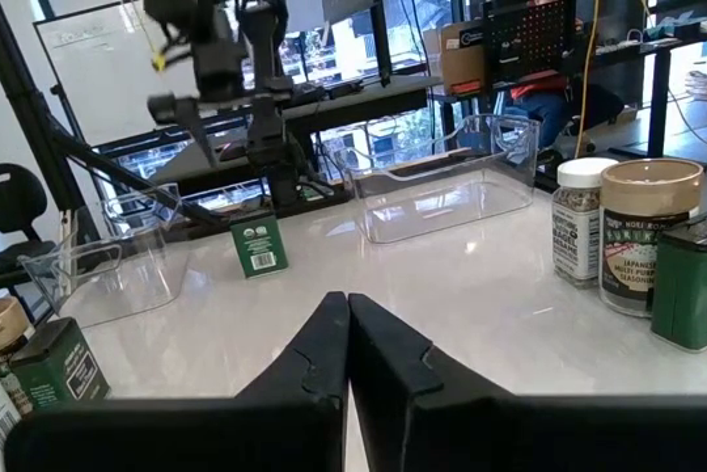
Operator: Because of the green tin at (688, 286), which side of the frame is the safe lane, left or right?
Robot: left
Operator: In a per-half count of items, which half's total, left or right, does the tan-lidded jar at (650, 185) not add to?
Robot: left
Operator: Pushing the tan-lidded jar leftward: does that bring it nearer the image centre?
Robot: yes
